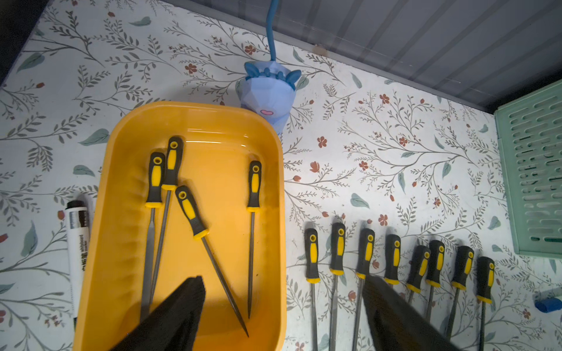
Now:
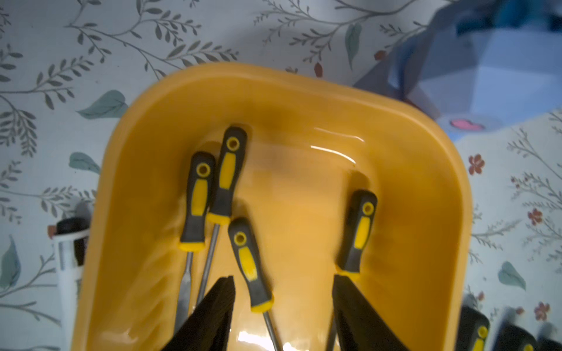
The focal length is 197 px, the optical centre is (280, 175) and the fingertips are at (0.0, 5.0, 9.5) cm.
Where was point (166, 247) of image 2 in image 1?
[137, 209]
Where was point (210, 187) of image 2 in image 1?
[163, 169]
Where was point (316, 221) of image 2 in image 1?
[230, 183]
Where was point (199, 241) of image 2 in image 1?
[158, 202]
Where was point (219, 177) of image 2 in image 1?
[167, 163]
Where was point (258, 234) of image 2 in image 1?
[195, 195]
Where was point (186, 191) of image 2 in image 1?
[148, 173]
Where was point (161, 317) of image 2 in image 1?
[135, 255]
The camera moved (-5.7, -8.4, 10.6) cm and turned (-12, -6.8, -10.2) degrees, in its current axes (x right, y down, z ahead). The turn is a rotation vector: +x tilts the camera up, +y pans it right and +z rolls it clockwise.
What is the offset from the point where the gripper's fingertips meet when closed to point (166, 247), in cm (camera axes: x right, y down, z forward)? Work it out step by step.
Match in image 1: (137, 209)
Lens distortion: small
Corrected for the turn = (137, 209) rotated by (12, 6.8, 10.2) degrees = (170, 145)
Parallax in y = 145 - 247 = -102 px
Pixels from centre = 145 - 175 = -30 px
Depth = (focal length · move down - pixels from centre · move ahead) / parallax = (197 · (-8.4) - (-30) · 10.6) / (-102) = (-1654.8 - (-318)) / (-102) = -1336.8 / (-102) = 13.1 cm
Right of the camera ≈ -7.7 cm
Down from the camera ≈ 4.4 cm
From the fingertips = (right, down, depth) - fingertips = (-7.7, 4.4, 13.1) - (0.0, 5.0, 9.5) = (-7.7, -0.6, 3.6) cm
Would closing now pinch that exact spot? no
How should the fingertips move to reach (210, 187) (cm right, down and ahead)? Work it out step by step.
Match in image 1: (163, 169)
Lens distortion: small
Corrected for the turn = (163, 169) rotated by (12, 6.8, 10.2) degrees = (195, 110)
Parallax in y = 110 - 187 = -77 px
Pixels from centre = 110 - 175 = -65 px
Depth = (focal length · move down - pixels from centre · move ahead) / parallax = (197 · (-8.4) - (-65) · 10.6) / (-77) = (-1654.8 - (-689)) / (-77) = -965.8 / (-77) = 12.5 cm
Right of the camera = (x - centre x) · depth / focal length = (210 - 280) · 12.5 / 197 = -4.4 cm
Down from the camera = (y - centre y) · depth / focal length = (187 - 175) · 12.5 / 197 = 0.8 cm
From the fingertips = (right, down, depth) - fingertips = (-4.4, 0.8, 12.5) - (0.0, 5.0, 9.5) = (-4.4, -4.2, 3.0) cm
Would closing now pinch that exact spot? no
